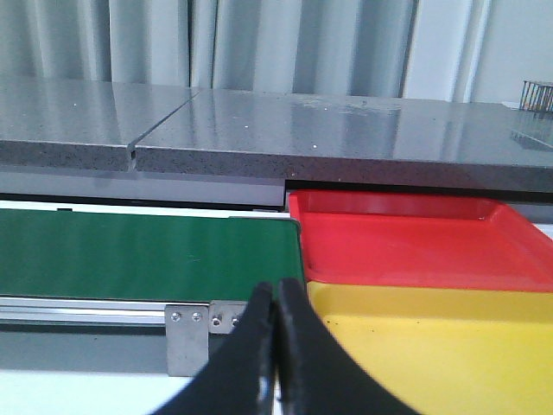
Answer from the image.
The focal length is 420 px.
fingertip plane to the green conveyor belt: 237 millimetres.
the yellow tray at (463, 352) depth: 382 millimetres.
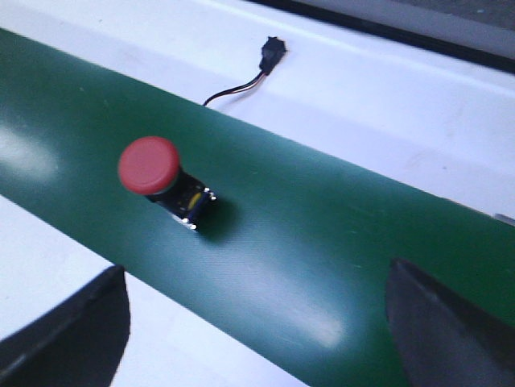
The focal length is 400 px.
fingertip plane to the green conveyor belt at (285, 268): 135 millimetres.
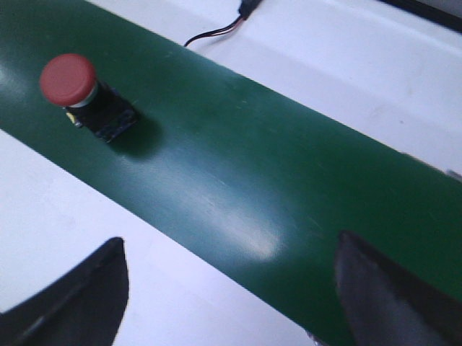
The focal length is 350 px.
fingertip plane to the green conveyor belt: 162 millimetres.
